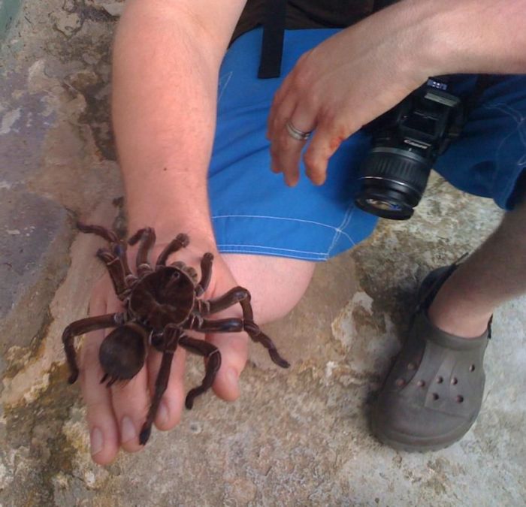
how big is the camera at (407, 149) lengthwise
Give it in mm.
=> 140
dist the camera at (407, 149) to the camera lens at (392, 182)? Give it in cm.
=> 3.5
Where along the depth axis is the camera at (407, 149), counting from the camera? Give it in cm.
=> 81.8
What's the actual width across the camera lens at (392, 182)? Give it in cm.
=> 6.7
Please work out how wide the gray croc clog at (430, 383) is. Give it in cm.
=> 9.9
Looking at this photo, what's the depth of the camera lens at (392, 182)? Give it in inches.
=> 31.9
